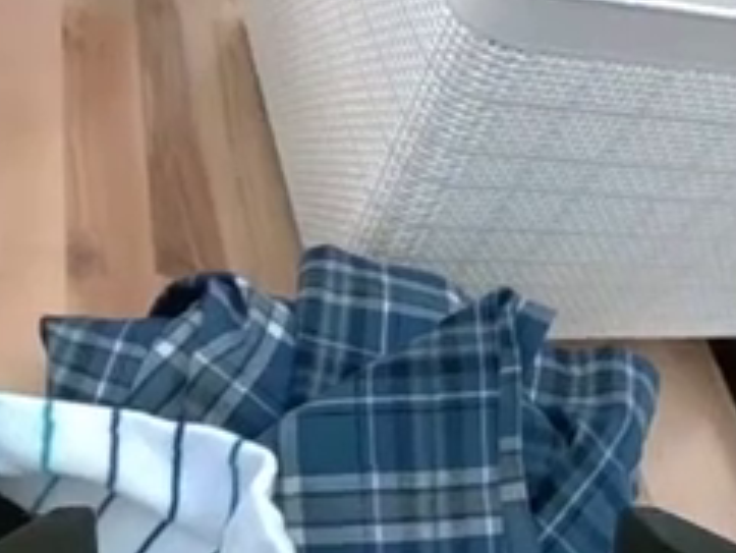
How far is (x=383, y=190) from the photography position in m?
0.424

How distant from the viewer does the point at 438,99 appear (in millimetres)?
382

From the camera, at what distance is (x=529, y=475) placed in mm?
365

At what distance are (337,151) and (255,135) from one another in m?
0.118

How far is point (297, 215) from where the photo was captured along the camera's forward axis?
533 millimetres

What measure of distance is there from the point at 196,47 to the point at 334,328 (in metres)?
0.299

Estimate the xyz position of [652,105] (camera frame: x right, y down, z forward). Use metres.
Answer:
(0.105, -0.063, 0.397)

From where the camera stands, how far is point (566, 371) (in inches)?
16.06

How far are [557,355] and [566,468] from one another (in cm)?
5.9

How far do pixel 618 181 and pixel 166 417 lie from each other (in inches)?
8.58

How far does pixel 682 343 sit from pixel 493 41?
1.106ft

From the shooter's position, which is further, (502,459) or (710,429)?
(710,429)

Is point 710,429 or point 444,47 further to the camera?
point 710,429

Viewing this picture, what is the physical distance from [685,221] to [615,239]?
0.032m

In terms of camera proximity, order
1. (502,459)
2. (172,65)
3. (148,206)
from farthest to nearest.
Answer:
(172,65), (148,206), (502,459)

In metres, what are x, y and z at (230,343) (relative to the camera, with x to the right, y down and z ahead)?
(-0.049, 0.024, 0.346)

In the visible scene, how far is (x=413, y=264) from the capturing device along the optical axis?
456 millimetres

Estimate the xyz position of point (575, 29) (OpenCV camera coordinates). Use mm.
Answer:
(68, -82, 353)

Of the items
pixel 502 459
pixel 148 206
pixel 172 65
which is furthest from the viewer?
pixel 172 65

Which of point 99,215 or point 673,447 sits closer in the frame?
point 99,215

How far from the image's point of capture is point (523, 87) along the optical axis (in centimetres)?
37.4

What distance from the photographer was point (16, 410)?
294 millimetres

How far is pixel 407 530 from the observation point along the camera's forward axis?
326 mm
